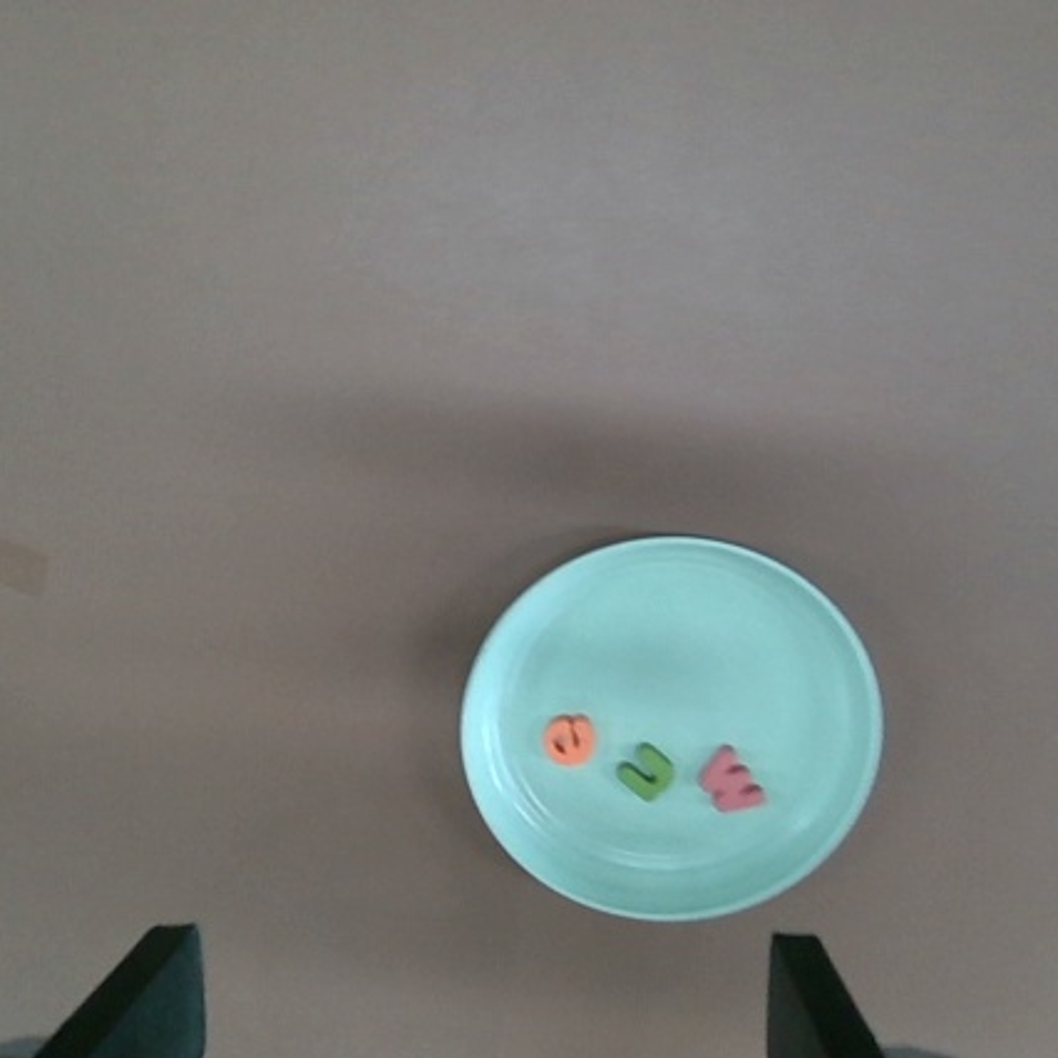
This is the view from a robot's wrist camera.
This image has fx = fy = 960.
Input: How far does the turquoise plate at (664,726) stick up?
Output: About 2.2 cm.
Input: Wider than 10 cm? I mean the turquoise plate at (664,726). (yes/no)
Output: Yes.
